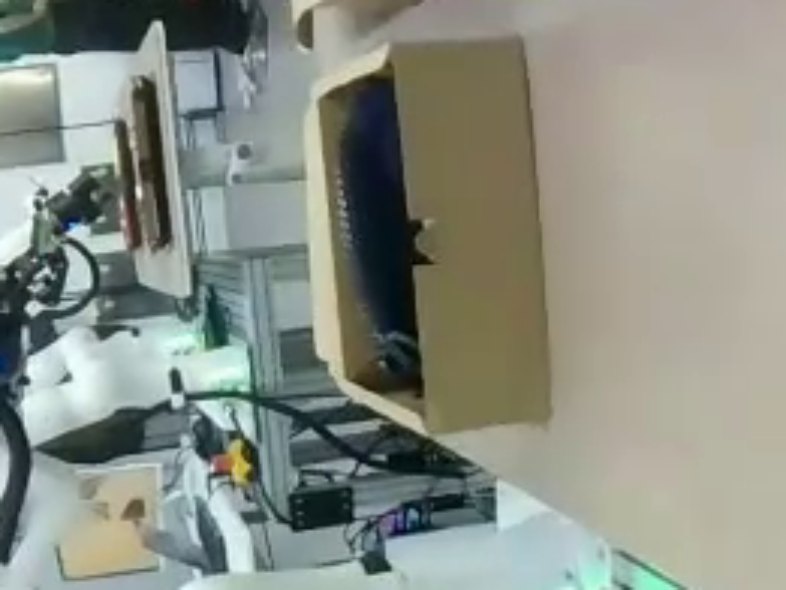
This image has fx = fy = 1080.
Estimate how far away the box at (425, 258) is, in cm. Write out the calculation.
True size ≈ 23.9 cm
Endpoints: (411, 42), (437, 436)
Size in pixels = √((437 - 411)² + (436 - 42)²) = 395 px
Distance = focal length · true size / size in pixels = 1080 · 23.9 / 395 = 65.3 cm
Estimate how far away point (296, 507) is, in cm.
256.8
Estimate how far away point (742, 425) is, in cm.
47.9
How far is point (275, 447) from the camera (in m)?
2.562
